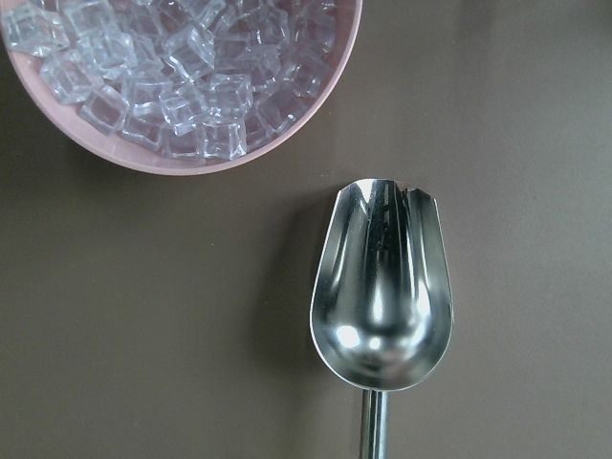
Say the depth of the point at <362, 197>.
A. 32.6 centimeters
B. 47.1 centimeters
A.
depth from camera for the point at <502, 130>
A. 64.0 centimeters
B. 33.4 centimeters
B.
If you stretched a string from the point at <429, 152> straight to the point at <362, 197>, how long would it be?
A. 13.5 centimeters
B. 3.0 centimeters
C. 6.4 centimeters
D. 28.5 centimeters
C.
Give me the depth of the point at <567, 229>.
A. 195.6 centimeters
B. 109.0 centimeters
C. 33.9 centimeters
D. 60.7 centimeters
C.
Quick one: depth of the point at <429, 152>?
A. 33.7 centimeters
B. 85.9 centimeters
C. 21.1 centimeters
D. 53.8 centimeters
A.
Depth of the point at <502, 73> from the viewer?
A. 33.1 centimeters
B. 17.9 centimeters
A.
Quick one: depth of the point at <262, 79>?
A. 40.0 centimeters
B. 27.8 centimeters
B.
